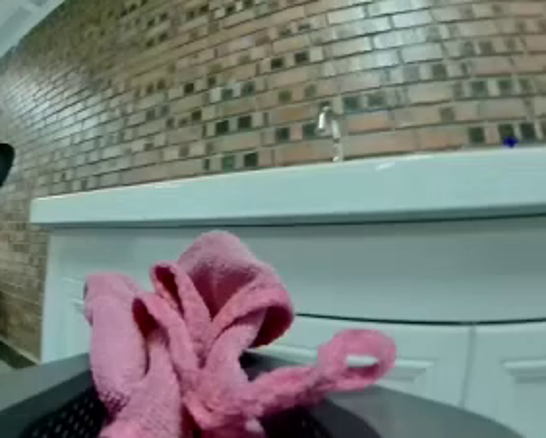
Question: Looking at this photo, what's the depth of the pink terry cloth near [173, 396] in centimetres? Just the number.
Answer: 7.1

Question: Estimate the true distance between the point at [268, 245] and the pink terry cloth near [173, 396]. [centimetres] Just the number.
Answer: 26.5

Question: Give me the range from the camera to the point at [150, 400]. [centimetres] Just the number.
Answer: 6.6

Question: depth of the point at [31, 53] relative to the point at [99, 66], how much more
[centimetres] Just the number.
Answer: 32.1

Question: Okay, how far behind the point at [268, 245] does the point at [109, 20] sit in centimetres? Just the number.
Answer: 87.3

Question: Which has the larger distance to the camera, the point at [277, 384] or the point at [235, 20]?
Answer: point at [235, 20]

Question: How far from the point at [109, 20] is the point at [31, 53] in centimetres? Just the number.
Answer: 97.3

